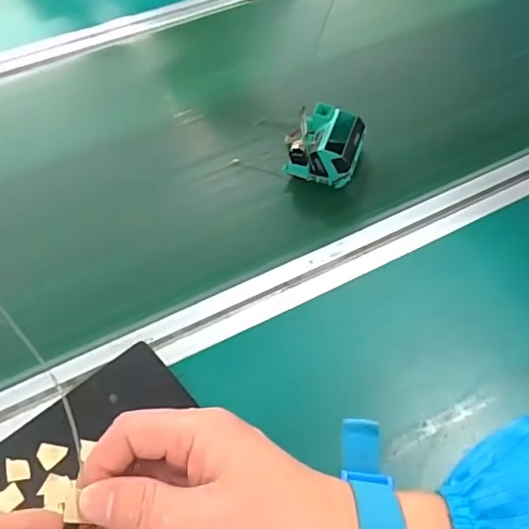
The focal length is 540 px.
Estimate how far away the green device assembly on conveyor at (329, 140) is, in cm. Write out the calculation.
Edge pixels: (333, 106), (313, 181)
Physical span ≈ 7.2 cm
Apparent span = √((333 − 313)² + (181 − 106)²) = 78 px
Distance from the camera = focal length × physical span / apparent span = 540 × 7.2 / 78 = 49.8 cm
